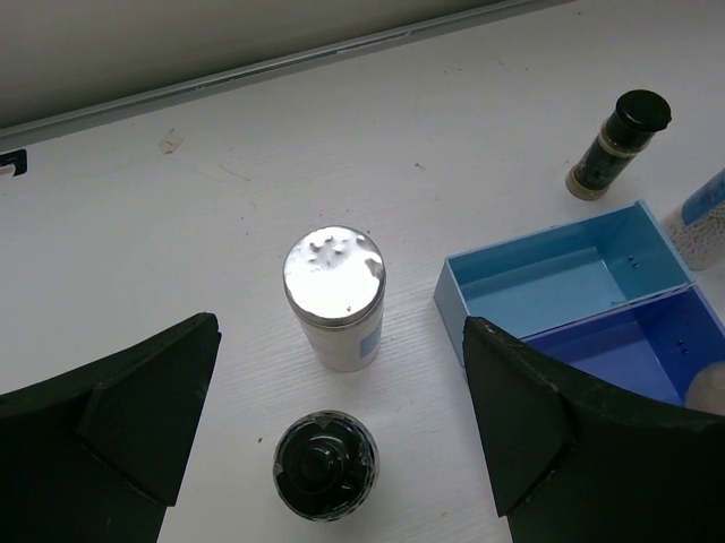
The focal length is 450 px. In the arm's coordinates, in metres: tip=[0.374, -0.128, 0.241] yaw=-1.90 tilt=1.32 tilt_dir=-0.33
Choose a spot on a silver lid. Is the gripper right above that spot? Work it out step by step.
Silver lid: pixel (333, 266)
Spot straight below the gripper: (348, 416)
Gap right in the image ≈ -0.006 m
Gap up in the image ≈ 0.062 m
Image right, in the arm's axes = (cos(yaw), sin(yaw)) = (cos(-1.90), sin(-1.90)) = (-0.323, -0.946)
Image up, in the arm's axes = (-sin(yaw), cos(yaw)) = (0.946, -0.323)
Move = gap right × image right + gap up × image up = -0.006 × (-0.323, -0.946) + 0.062 × (0.946, -0.323) = (0.061, -0.014) m
Target = tip + move = (0.374, -0.128) + (0.061, -0.014) = (0.435, -0.142) m
Distance to move = √(0.061² + (-0.014)²) = 0.063 m
Lined up (within 0.02 m)? 0.063 ≥ 0.02, so no
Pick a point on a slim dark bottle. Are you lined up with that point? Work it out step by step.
Slim dark bottle: pixel (642, 113)
Spot straight below the gripper: (348, 416)
Gap right in the image ≈ 0.230 m
Gap up in the image ≈ 0.213 m
Image right, in the arm's axes = (cos(yaw), sin(yaw)) = (cos(-1.90), sin(-1.90)) = (-0.323, -0.946)
Image up, in the arm's axes = (-sin(yaw), cos(yaw)) = (0.946, -0.323)
Move = gap right × image right + gap up × image up = 0.230 × (-0.323, -0.946) + 0.213 × (0.946, -0.323) = (0.127, -0.286) m
Target = tip + move = (0.374, -0.128) + (0.127, -0.286) = (0.501, -0.414) m
Distance to move = √(0.127² + (-0.286)²) = 0.313 m
Lined up (within 0.02 m)? 0.313 ≥ 0.02, so no
